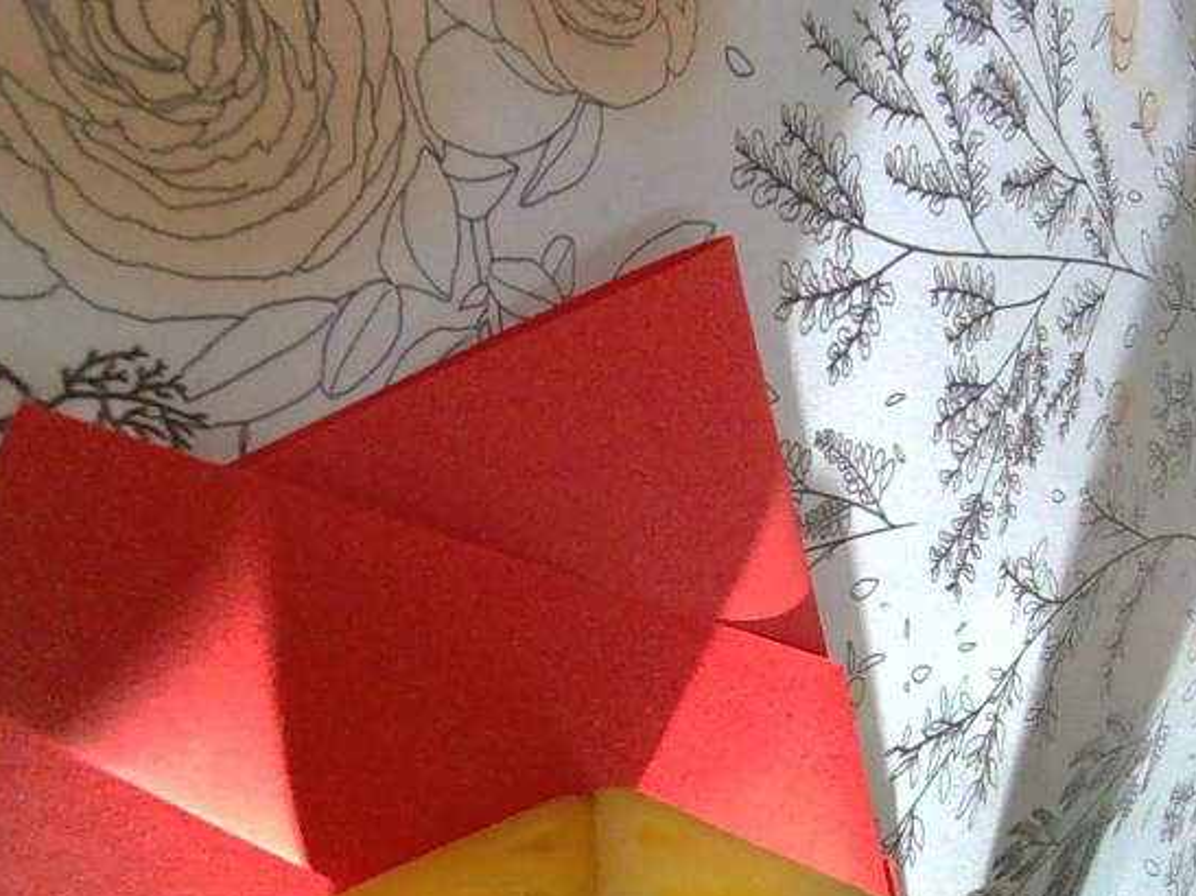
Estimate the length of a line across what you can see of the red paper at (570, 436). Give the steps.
Actual span: about 3.0 cm
Endpoints: (531, 559), (623, 278)
Apparent span = sqrt((623 - 531)^2 + (559 - 278)^2) = 296 px
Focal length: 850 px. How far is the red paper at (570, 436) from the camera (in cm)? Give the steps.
Distance = focal length * actual span / apparent span = 850 * 3.0 / 296 = 8.6 cm
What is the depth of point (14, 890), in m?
0.060
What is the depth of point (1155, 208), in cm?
16.8
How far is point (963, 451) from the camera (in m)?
0.135
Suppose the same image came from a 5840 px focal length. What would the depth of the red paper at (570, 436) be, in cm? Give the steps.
Distance = focal length * actual span / apparent span = 5840 * 3.0 / 296 = 59.2 cm
